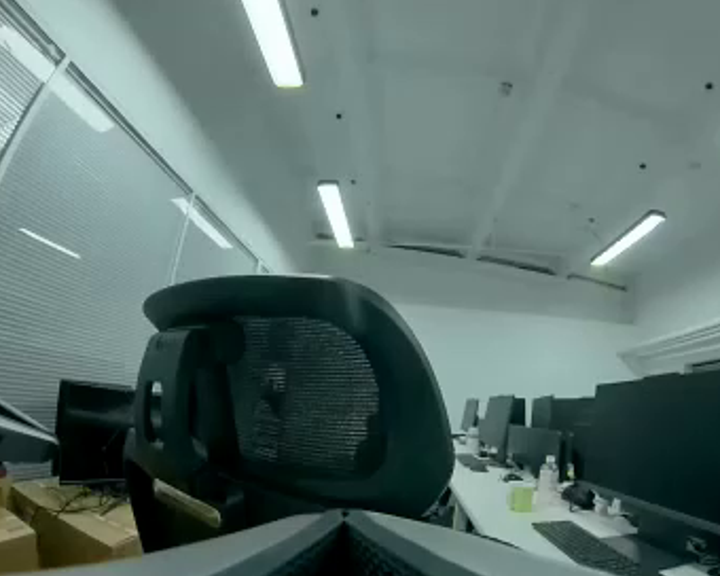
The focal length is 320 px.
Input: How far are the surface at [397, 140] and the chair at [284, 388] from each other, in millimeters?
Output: 3007 millimeters
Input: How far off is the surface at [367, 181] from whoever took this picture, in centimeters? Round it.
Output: 335 centimeters
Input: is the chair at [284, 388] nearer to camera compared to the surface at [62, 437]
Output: yes
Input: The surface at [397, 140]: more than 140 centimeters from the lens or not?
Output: yes
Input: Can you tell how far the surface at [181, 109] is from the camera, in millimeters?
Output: 1864 millimeters
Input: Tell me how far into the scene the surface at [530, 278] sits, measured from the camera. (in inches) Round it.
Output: 160 inches
